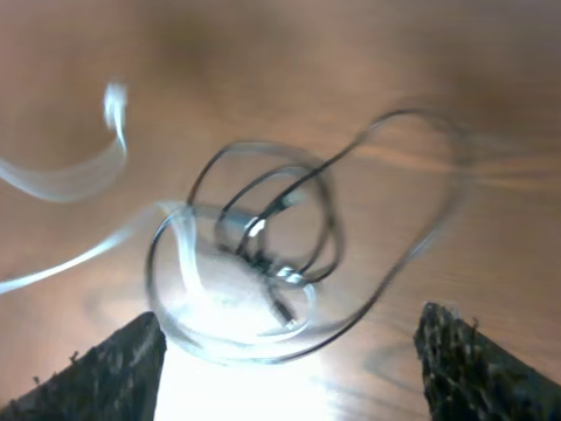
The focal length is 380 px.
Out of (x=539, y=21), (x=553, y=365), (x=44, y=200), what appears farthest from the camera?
(x=44, y=200)

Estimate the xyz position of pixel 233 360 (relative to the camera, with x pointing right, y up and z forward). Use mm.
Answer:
(-52, -167, 421)

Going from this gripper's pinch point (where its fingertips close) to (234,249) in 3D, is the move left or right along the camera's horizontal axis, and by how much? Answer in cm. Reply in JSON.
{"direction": "left", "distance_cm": 5.2}

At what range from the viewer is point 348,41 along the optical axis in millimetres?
432

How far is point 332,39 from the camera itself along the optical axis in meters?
0.434

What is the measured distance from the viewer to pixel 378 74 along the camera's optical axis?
42.5cm

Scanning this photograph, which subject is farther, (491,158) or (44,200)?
(44,200)

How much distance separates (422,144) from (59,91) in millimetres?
441

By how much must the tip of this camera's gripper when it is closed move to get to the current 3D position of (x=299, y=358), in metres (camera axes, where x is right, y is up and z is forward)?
(0.021, -0.127, 0.318)

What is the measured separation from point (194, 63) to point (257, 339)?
0.328 m

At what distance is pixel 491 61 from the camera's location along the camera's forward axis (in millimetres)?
412

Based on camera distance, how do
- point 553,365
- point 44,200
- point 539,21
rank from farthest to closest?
point 44,200 > point 539,21 > point 553,365

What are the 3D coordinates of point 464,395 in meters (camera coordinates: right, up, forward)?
(0.037, -0.038, 0.077)

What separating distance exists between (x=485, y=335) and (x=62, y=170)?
51.6 centimetres

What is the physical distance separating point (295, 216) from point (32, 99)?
362mm

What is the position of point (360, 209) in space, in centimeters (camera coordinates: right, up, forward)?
(8.8, 0.1, 41.7)

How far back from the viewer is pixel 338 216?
41.9 cm

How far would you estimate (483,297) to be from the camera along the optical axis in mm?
396

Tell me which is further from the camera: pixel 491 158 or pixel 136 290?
pixel 136 290

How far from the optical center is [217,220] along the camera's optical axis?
0.434 meters

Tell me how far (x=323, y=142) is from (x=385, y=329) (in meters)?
0.214

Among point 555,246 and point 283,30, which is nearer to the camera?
point 555,246

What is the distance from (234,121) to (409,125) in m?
0.198

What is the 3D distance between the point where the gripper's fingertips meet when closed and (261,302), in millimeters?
335

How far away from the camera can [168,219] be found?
0.441 metres

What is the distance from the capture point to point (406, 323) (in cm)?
40.3

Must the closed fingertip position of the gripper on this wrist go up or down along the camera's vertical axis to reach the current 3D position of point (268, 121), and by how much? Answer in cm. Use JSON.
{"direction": "up", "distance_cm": 13.7}
